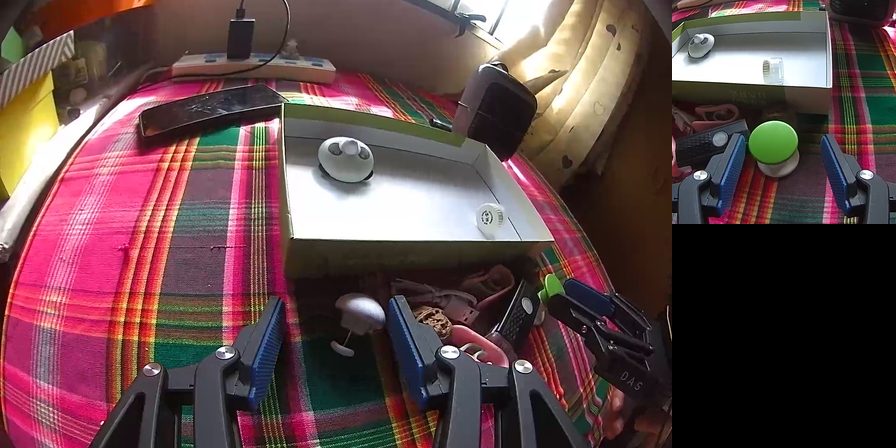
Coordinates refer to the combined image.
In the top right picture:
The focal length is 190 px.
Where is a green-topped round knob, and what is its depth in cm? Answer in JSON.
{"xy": [773, 138], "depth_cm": 12.3}
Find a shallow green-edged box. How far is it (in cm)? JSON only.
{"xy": [733, 96], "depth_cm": 16.5}
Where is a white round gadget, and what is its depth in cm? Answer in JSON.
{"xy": [701, 45], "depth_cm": 24.9}
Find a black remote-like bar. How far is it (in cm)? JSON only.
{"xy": [709, 143], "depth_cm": 13.4}
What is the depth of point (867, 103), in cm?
17.1
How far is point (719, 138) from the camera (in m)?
0.136
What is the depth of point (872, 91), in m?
0.180
